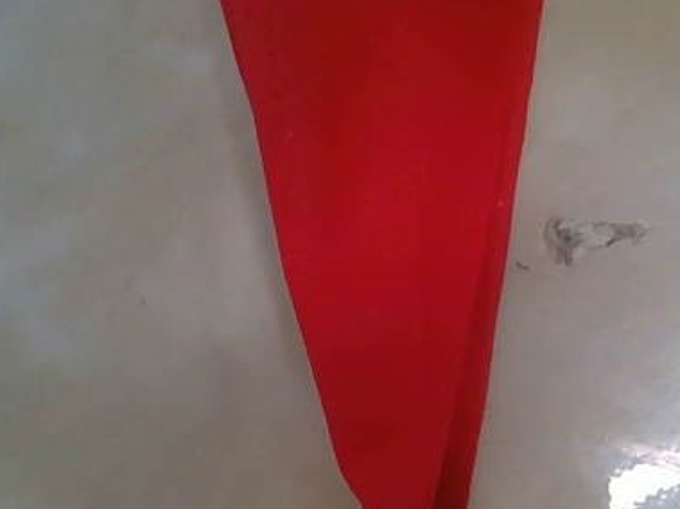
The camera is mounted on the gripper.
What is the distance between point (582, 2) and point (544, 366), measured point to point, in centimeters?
The distance is about 4.5 cm.
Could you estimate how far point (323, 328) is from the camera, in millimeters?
Point (323, 328) sits about 90 mm away.
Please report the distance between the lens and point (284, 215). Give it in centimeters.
The camera is 9.1 cm from point (284, 215).
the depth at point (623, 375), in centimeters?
8.8 cm or so.
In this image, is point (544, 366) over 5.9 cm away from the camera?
Yep.
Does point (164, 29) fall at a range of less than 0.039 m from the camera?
Nope.
